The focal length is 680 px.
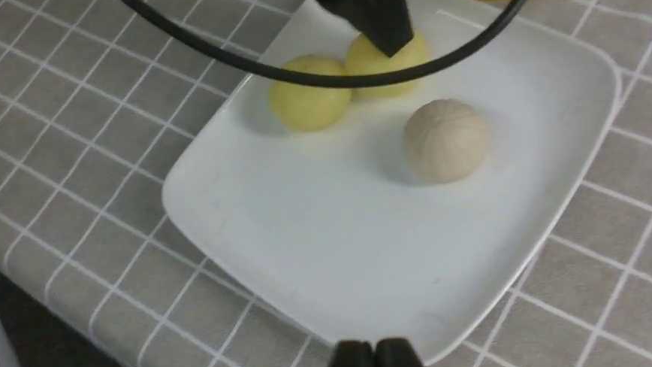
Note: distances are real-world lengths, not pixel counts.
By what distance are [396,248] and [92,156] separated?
272mm

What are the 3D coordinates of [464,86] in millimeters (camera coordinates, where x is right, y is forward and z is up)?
(94, 464, 66)

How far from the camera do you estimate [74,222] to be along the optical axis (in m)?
0.527

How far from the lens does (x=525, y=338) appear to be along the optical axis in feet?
1.290

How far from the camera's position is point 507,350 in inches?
15.50

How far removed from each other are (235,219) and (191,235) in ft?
0.104

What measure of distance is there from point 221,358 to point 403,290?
0.421 feet

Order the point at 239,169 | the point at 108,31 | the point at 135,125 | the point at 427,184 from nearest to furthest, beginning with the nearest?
the point at 427,184 → the point at 239,169 → the point at 135,125 → the point at 108,31

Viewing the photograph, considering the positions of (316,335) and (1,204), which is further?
(1,204)

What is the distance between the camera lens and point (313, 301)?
430 millimetres

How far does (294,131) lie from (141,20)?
214mm

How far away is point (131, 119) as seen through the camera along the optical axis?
0.562m

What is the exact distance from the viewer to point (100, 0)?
2.098ft

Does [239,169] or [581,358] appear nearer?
[581,358]

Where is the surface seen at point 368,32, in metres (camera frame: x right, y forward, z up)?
(0.025, 0.397, 0.087)

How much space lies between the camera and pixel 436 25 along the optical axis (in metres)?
0.485

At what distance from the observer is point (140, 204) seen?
0.517 m

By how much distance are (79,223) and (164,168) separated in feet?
0.253

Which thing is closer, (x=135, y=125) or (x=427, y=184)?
(x=427, y=184)

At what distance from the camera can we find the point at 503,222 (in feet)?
1.365

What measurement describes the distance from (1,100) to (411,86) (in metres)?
0.374

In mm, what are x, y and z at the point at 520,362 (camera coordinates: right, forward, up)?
(113, 388, -103)

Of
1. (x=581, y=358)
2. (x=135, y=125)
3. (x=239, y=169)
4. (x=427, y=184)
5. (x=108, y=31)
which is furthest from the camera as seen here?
(x=108, y=31)
